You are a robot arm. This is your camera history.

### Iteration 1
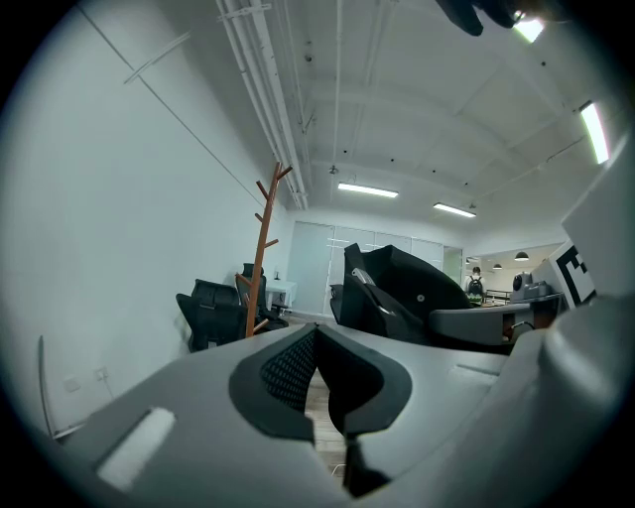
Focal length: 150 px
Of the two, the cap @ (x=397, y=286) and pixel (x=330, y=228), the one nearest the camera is the cap @ (x=397, y=286).
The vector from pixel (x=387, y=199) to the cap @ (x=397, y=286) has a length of 4.3 meters.

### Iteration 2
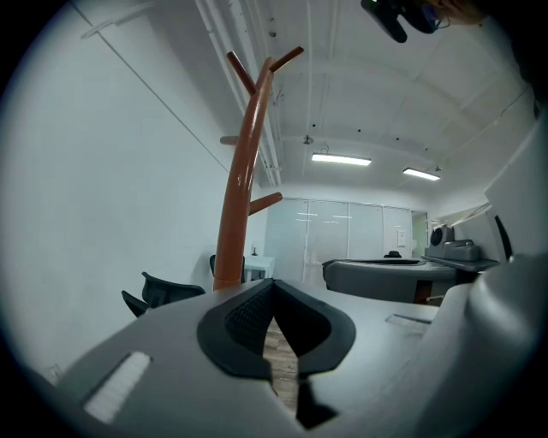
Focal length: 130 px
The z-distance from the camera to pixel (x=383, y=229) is 2.8 meters.
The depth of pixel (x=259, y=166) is 3.1 meters.
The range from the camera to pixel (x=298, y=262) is 3.0 meters.
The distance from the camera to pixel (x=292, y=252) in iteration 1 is 3.8 meters.
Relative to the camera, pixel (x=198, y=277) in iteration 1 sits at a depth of 1.2 meters.
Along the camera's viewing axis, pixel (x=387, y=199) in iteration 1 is 3.8 meters out.
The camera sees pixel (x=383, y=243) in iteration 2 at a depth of 2.8 meters.
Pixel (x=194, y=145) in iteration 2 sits 1.0 meters from the camera.
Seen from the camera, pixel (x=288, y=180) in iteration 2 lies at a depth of 3.4 meters.
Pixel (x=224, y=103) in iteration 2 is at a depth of 1.3 meters.
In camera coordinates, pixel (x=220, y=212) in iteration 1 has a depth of 1.4 meters.
